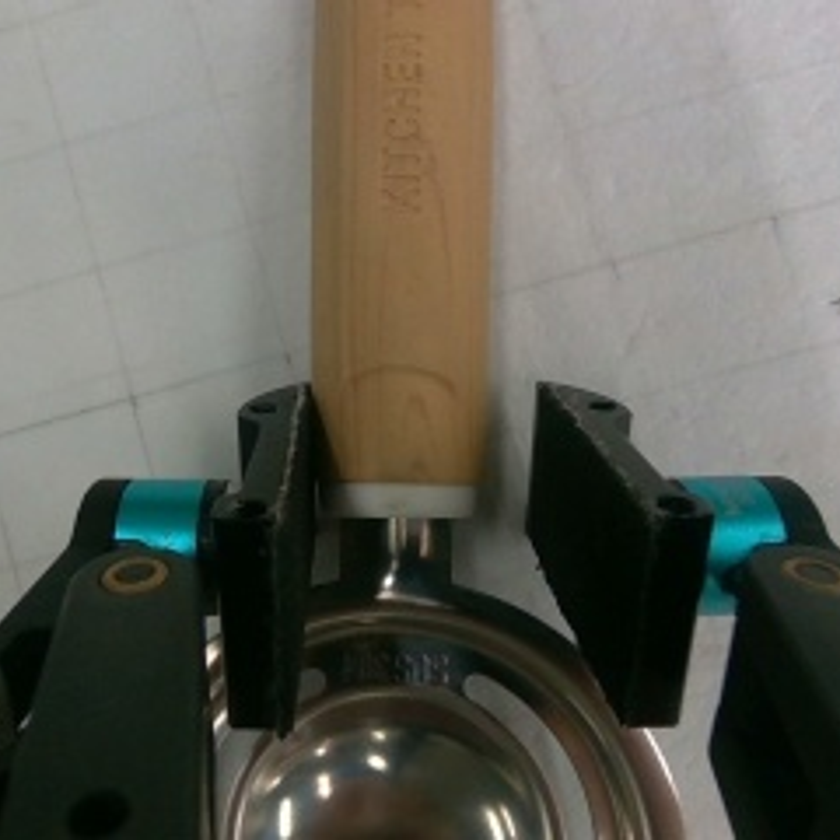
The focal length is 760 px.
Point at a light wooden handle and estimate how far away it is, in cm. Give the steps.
Pixel: (400, 271)
Opposite edges: (311, 256), (486, 260)
Size in the image = sqrt((486 - 311)^2 + (260 - 256)^2) = 175 px
Actual size: about 2.1 cm
Depth = focal length * actual size / size in the image = 760 * 2.1 / 175 = 9.1 cm
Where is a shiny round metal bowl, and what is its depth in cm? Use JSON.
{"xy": [456, 740], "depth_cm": 8.7}
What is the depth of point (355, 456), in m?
0.089
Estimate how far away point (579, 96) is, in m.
0.108
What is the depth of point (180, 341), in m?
0.111
